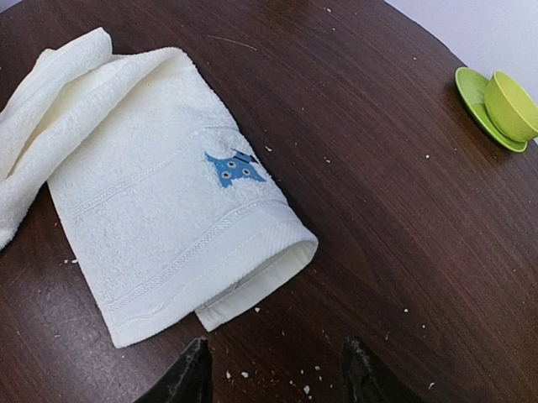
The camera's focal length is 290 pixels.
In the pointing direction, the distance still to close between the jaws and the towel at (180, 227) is 7.7 centimetres.
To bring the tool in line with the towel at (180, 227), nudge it left.
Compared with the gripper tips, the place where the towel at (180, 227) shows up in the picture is higher.
